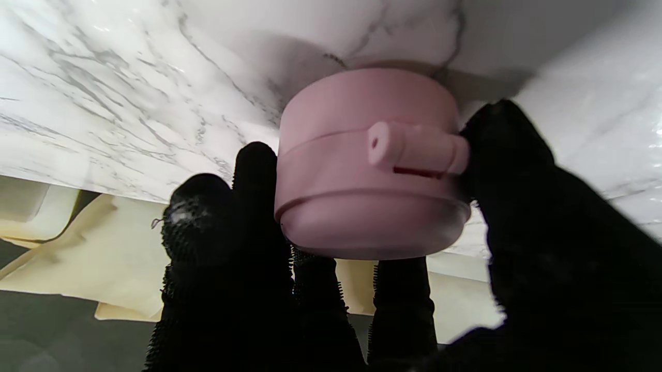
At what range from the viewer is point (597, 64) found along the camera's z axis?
0.073m

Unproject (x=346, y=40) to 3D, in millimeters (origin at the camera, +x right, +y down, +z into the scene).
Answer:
(6, -41, 77)

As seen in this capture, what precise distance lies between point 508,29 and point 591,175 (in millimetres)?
113

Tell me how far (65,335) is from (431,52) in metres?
0.514

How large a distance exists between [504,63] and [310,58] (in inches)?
2.17

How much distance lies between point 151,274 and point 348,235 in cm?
43.1

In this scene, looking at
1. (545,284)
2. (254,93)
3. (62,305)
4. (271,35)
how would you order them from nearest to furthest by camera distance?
(545,284), (271,35), (254,93), (62,305)

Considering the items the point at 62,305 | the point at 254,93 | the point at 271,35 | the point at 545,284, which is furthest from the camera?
the point at 62,305

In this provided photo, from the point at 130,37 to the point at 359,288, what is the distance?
54.1 cm

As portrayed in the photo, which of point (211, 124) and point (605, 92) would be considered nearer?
point (605, 92)

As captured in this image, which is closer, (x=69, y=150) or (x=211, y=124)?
(x=211, y=124)

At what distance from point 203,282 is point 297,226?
0.093 ft

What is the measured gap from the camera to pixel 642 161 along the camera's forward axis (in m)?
0.116

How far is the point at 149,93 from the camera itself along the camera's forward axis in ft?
0.382

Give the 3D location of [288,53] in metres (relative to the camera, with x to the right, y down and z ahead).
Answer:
(-0.011, -0.041, 0.085)

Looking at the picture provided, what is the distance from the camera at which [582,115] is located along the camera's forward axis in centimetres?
9.4

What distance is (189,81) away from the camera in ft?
0.343

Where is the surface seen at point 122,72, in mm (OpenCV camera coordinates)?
(-75, -44, 105)

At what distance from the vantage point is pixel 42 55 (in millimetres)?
100

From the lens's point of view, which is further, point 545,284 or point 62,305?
point 62,305

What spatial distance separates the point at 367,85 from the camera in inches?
3.09

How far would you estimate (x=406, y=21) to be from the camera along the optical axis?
0.228 ft

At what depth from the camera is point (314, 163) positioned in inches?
3.07
